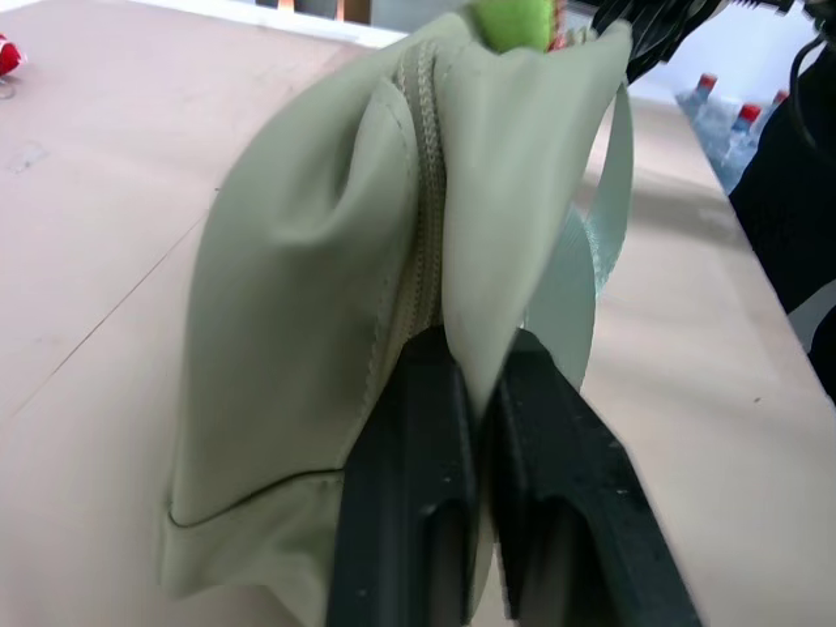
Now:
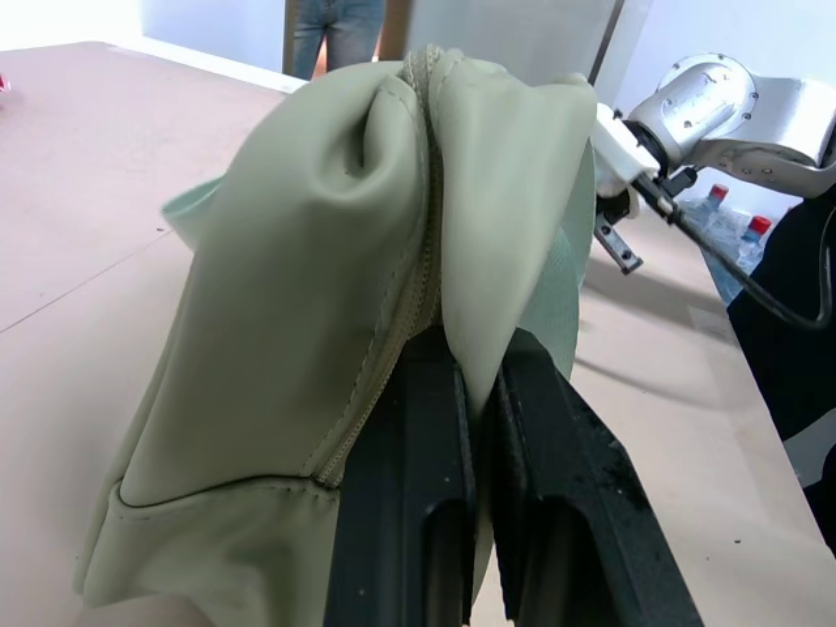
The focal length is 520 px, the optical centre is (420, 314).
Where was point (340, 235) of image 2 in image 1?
moved
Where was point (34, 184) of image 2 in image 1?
[90, 160]
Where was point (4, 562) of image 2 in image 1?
hidden
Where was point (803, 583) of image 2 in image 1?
[810, 425]
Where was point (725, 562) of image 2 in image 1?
[749, 417]
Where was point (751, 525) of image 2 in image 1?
[767, 387]
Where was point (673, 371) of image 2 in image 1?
[691, 268]
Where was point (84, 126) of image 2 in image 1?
[106, 93]
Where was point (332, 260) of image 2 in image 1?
moved
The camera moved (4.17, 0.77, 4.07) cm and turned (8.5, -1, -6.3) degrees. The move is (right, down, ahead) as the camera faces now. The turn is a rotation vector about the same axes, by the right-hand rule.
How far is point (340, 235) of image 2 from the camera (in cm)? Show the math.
Same point in image 1: it moved, so can't triangulate
Depth by eye ≈ 8.1 cm
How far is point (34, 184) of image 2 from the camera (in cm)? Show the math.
Same point in image 1: (90, 160)
Lens distortion: small
Without the rotation = (90, 160) rotated by (-8.5, 1, 6.3) degrees = (128, 209)
Shift in x = 128 − 34 = 94 px
Pixels from centre = 128 − 420 = -292 px
Depth = (focal length × move right − pixels from centre × move ahead) / shift = (520 × 4.17 − (-292) × 4.07) / 94 = (2168.4 − (-1188.44)) / 94 = 3356.84 / 94 = 35.7 cm
